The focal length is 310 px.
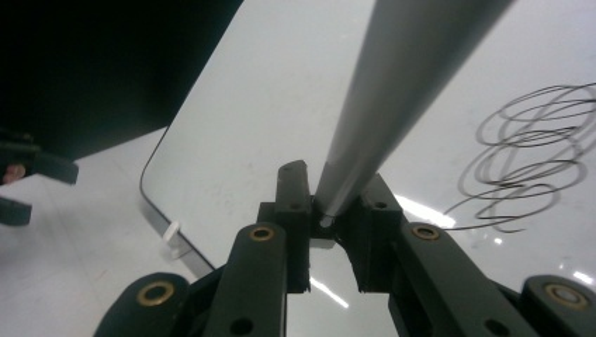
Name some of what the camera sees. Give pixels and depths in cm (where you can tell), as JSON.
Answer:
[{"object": "grey marker", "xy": [392, 98]}, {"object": "black scribble", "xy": [534, 153], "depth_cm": 16.3}]

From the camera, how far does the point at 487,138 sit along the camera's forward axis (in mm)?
179

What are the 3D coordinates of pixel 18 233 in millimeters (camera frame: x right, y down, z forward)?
(-331, 78, 361)

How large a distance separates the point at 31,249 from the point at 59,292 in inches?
3.60

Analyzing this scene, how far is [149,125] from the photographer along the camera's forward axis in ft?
1.848

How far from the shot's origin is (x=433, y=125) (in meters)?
0.199

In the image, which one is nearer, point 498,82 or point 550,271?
point 550,271

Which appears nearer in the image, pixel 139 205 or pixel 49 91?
pixel 139 205

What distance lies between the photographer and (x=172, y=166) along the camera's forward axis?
0.344 m

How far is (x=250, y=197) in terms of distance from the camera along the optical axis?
263 millimetres

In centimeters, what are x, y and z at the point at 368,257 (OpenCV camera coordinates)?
(1.8, 2.2, 7.6)

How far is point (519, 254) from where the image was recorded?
0.497 ft

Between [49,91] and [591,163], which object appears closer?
[591,163]

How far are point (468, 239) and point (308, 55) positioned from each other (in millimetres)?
206

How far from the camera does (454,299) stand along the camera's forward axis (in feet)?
0.167

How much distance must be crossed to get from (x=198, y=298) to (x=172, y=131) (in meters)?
0.344

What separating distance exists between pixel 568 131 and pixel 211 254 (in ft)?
0.846

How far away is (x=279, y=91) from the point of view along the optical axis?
0.958ft
